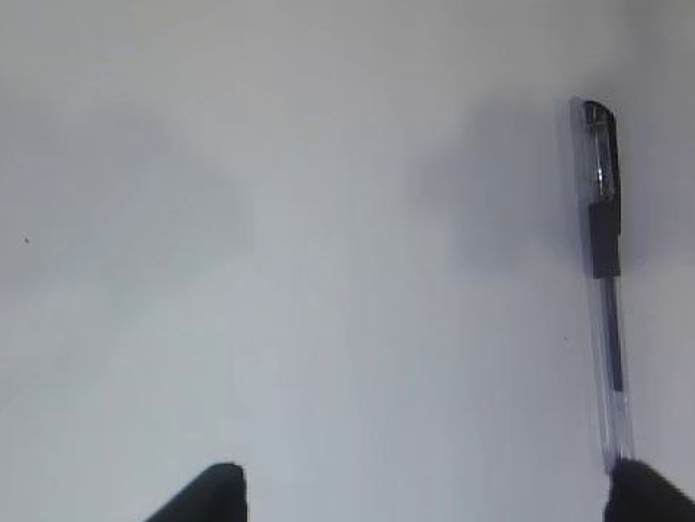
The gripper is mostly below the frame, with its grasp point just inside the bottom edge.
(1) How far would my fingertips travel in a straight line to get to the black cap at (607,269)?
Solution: 19 centimetres in a straight line.
